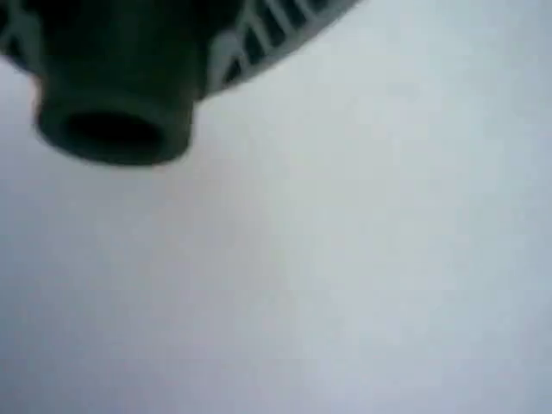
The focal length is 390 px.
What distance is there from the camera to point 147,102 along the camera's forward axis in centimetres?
6.3

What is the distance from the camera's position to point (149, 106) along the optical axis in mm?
64

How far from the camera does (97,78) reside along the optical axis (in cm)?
6.1

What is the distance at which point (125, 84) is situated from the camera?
0.062 m

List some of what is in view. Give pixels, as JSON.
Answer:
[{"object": "dark hollow sleeve", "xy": [113, 116]}]

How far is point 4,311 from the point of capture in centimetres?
15.5

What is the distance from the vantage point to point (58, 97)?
0.205 ft

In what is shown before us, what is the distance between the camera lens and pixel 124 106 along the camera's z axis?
6.3 cm
